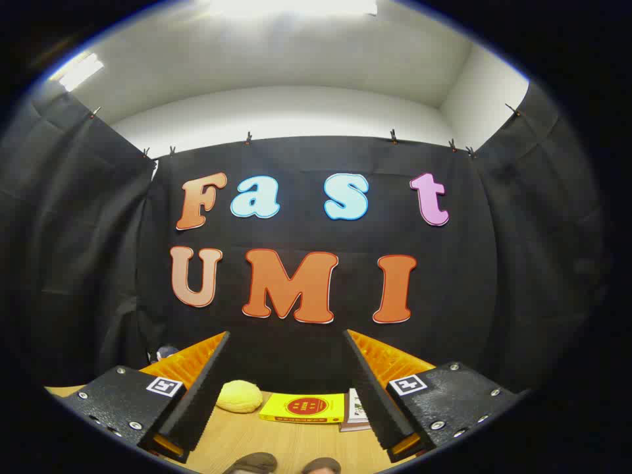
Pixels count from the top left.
Please report how much more distance separates the camera from the white wall seen at x=284, y=114 than from the spot at pixel x=198, y=268. (Unit: mm)
628 mm.
So how far is the spot at pixel x=324, y=147 from the white wall seen at x=284, y=114? (Unit: mm)
My estimate is 840 mm.
depth from camera for the spot at pixel x=205, y=237
(Unit: mm)
Roughly 943 mm from the viewpoint.
What is the depth value of the spot at pixel x=332, y=105? (Unit: mm)
1570 mm from the camera.
what's the real distance the spot at pixel x=419, y=345 to the spot at pixel x=352, y=329
(Unit: mm)
321 mm or so.
